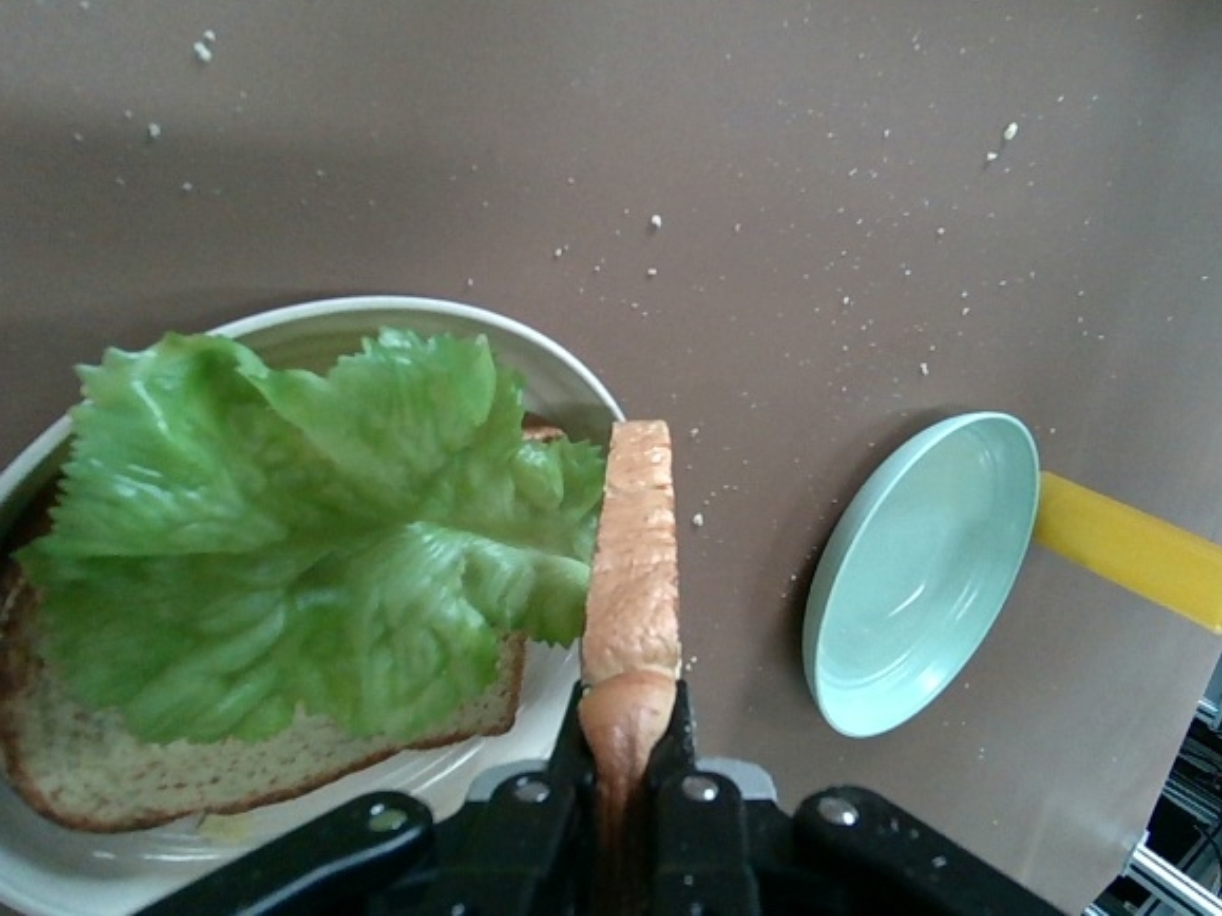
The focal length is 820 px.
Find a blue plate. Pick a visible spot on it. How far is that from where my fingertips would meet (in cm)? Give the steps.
Where the fingertips would meet: pixel (630, 727), depth ≈ 16.4 cm
Blue plate: pixel (925, 551), depth ≈ 49.3 cm
Forward = object depth - fingertip depth = 49.3 - 16.4 = 32.9 cm
Right of the fingertips ≈ 15.7 cm
Down from the fingertips ≈ 1.8 cm
Distance = √(forward² + right² + down²) = √(32.9² + 15.7² + 1.8²) = 36.5 cm
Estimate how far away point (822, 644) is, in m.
0.440
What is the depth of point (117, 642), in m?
0.188
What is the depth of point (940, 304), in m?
0.419
